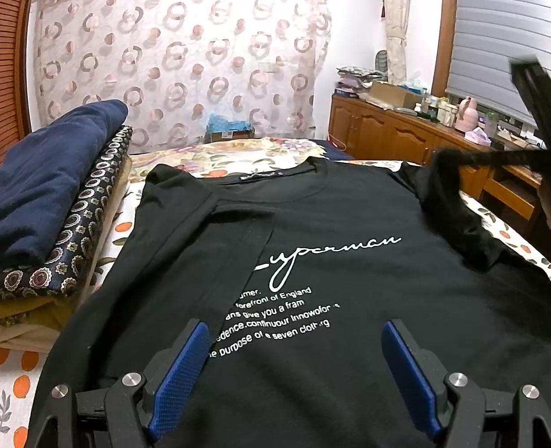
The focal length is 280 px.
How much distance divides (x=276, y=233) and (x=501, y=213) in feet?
4.191

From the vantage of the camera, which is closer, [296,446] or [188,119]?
[296,446]

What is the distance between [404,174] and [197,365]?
0.393 meters

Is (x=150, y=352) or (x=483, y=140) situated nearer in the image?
(x=150, y=352)

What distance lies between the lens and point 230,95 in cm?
179.5

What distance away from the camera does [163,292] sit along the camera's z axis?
0.630ft

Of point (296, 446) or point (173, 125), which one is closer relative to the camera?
point (296, 446)

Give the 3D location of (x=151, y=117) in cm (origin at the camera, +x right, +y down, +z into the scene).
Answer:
(-87.2, -76.4, 169.7)

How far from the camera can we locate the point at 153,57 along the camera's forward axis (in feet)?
4.838

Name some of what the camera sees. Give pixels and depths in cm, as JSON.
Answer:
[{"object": "wooden cabinet", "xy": [413, 137], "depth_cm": 135.1}, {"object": "black T-shirt", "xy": [323, 267], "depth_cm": 22.7}]

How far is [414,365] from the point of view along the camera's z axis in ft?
0.241

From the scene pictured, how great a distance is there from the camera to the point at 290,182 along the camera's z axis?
357mm

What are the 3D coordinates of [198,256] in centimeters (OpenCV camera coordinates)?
(-6.5, 2.7, 22.5)

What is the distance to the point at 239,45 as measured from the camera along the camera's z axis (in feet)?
5.303

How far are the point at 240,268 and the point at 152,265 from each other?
0.071 m

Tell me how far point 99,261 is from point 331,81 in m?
2.161

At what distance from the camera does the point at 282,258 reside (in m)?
0.235

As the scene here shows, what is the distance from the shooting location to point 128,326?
0.162m
